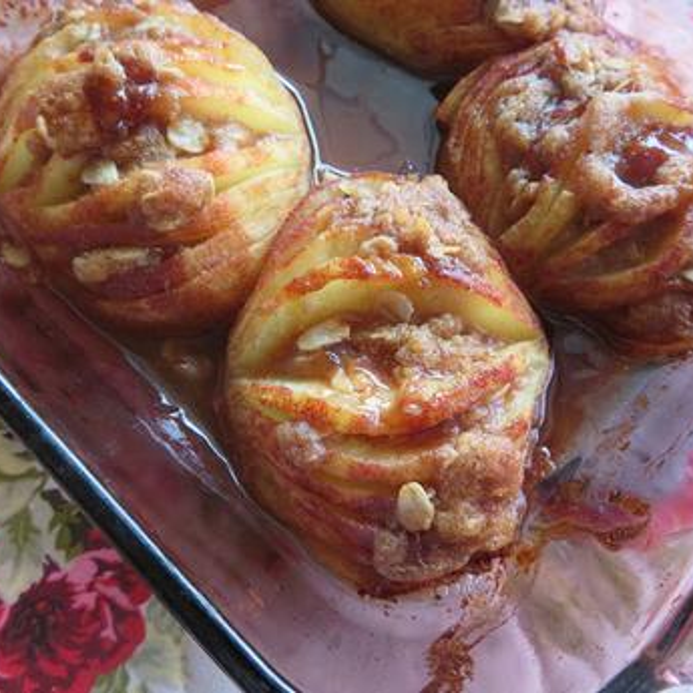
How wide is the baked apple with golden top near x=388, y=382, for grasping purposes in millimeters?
From the image, the width of the baked apple with golden top near x=388, y=382 is estimated at 65 millimetres.

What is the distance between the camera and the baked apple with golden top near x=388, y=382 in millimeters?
The baked apple with golden top near x=388, y=382 sits 336 millimetres from the camera.

